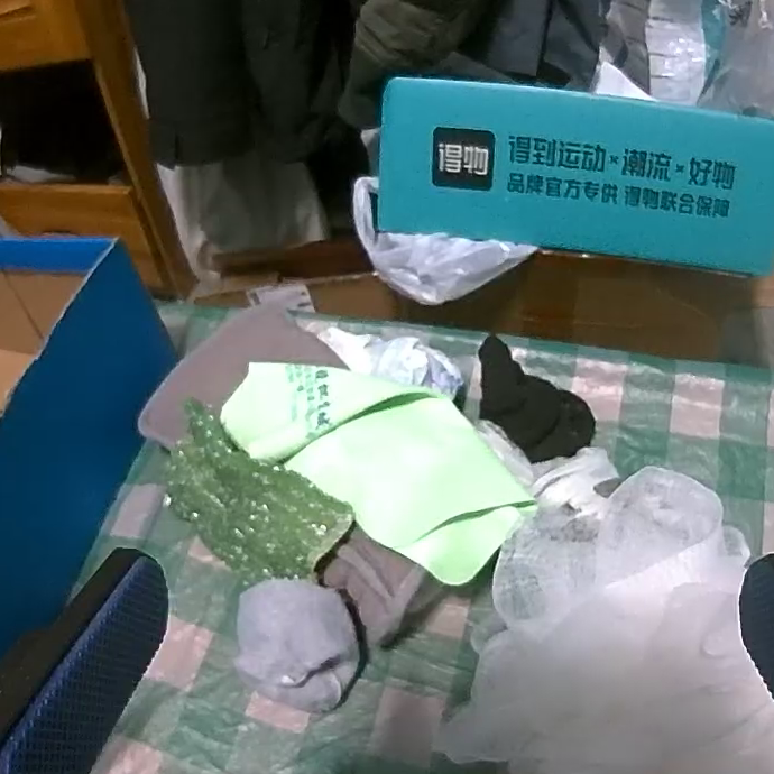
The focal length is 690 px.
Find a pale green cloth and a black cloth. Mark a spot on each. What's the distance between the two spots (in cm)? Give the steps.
Pale green cloth: pixel (392, 451), depth: about 30.9 cm
Black cloth: pixel (541, 415), depth: about 35.2 cm
Gap across the image: about 7.4 cm
Depth gap = 35.2 - 30.9 = 4.3 cm
Total distance = sqrt(gap across the image^2 + depth gap^2) = sqrt(7.4^2 + 4.3^2) = 8.6 cm
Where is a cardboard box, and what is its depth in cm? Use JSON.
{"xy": [485, 163], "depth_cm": 54.6}
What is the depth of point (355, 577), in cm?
29.7
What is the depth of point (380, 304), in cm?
81.2
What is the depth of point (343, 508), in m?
0.297
